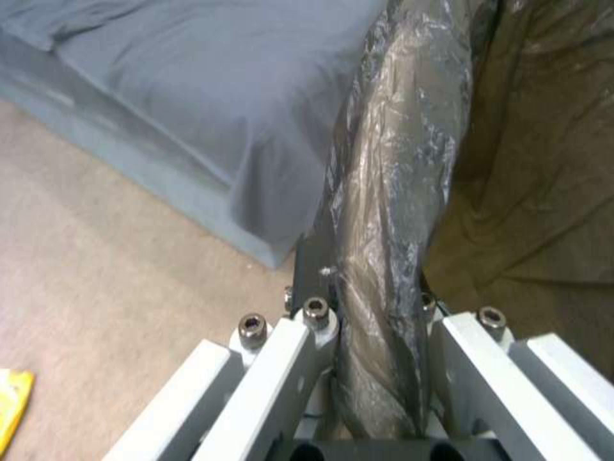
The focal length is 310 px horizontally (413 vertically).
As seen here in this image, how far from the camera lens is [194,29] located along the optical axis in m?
0.580

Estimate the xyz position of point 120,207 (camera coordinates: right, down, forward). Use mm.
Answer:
(-473, -58, 796)

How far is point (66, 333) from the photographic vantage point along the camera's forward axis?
2.003 feet

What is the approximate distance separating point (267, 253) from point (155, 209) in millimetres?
343

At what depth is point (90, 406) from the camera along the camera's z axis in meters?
0.526

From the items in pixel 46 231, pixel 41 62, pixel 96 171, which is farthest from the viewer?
pixel 96 171

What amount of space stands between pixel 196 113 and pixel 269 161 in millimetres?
124

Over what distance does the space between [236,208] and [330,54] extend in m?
0.240

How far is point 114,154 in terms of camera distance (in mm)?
795

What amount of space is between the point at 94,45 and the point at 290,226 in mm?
450

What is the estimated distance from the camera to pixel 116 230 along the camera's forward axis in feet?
2.463

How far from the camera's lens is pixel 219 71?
478mm

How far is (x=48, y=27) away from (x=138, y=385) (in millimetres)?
572

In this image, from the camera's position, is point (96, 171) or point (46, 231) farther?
point (96, 171)

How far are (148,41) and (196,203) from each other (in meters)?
0.240

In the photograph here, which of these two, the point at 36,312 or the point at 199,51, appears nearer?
the point at 199,51

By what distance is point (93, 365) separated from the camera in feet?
1.862

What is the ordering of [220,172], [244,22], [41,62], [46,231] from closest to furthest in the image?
[220,172]
[244,22]
[41,62]
[46,231]

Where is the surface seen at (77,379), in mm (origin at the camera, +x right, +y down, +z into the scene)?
(-407, 186, 557)

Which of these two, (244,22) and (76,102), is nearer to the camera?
(244,22)

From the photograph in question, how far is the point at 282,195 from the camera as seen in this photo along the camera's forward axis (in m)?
0.475

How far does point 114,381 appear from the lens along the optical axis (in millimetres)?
546

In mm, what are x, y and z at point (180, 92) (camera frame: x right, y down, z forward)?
(-190, -162, 470)
